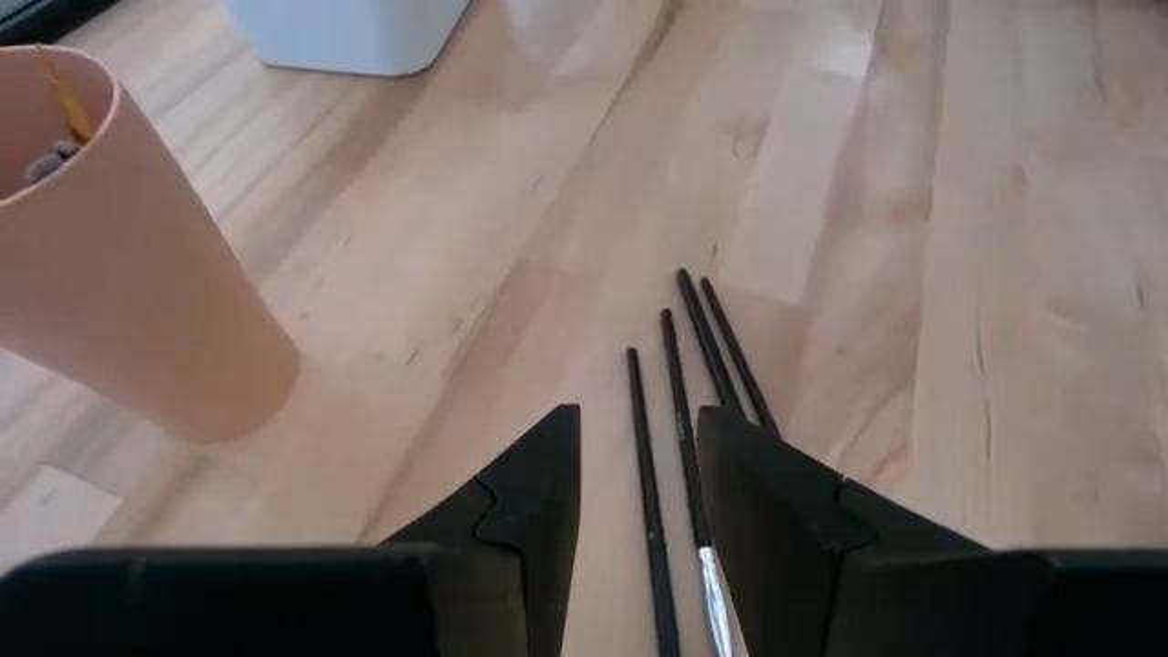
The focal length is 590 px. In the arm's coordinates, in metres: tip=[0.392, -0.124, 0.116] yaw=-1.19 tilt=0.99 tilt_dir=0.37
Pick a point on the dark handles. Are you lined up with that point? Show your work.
Dark handles: pixel (681, 398)
Spot straight below the gripper: (610, 593)
Gap right in the picture ≈ 0.030 m
Gap up in the picture ≈ 0.074 m
Picture right, in the arm's axes = (cos(yaw), sin(yaw)) = (cos(-1.19), sin(-1.19)) = (0.372, -0.928)
Picture up, in the arm's axes = (-sin(yaw), cos(yaw)) = (0.928, 0.372)
Move = gap right × picture right + gap up × picture up = 0.030 × (0.372, -0.928) + 0.074 × (0.928, 0.372) = (0.080, 0.000) m
Goal = tip + move = (0.392, -0.124) + (0.080, 0.000) = (0.472, -0.124) m
Distance to move = √(0.080² + 0.000²) = 0.080 m
Lined up (within 0.02 m)? 0.080 ≥ 0.02, so no
